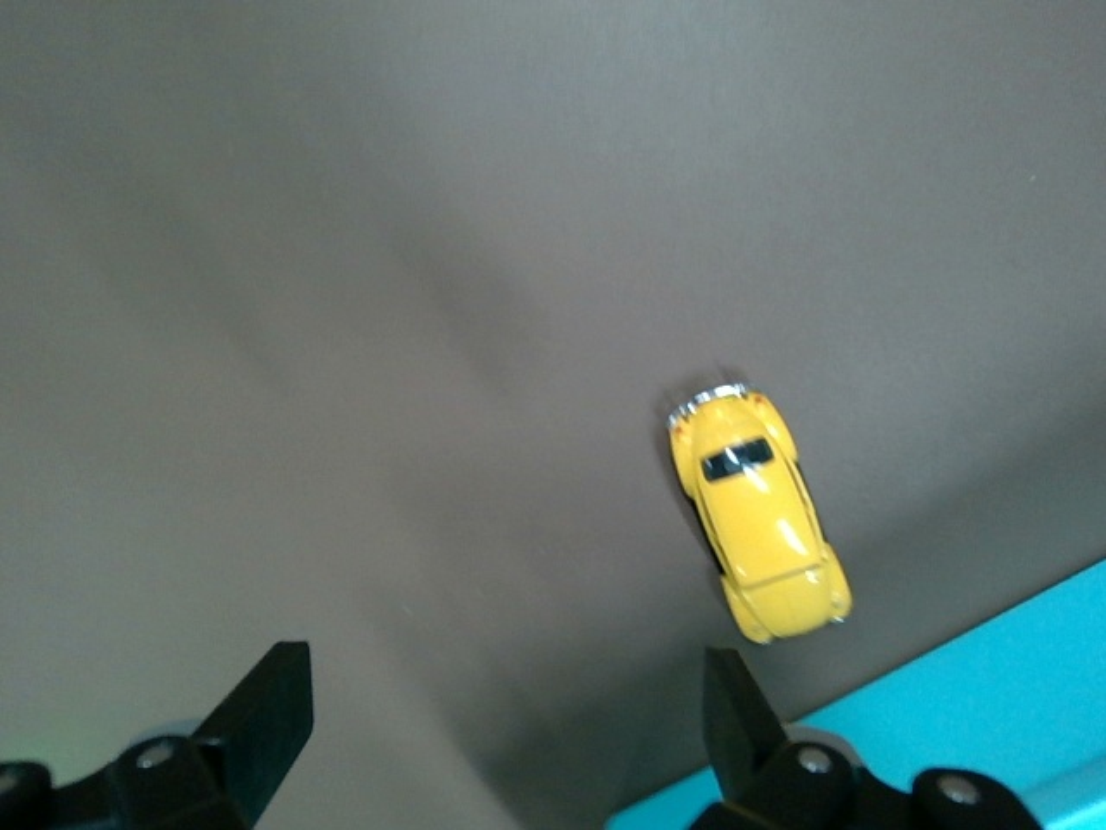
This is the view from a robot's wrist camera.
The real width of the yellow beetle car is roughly 4 cm.
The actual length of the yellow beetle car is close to 10 cm.
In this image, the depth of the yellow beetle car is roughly 26 cm.
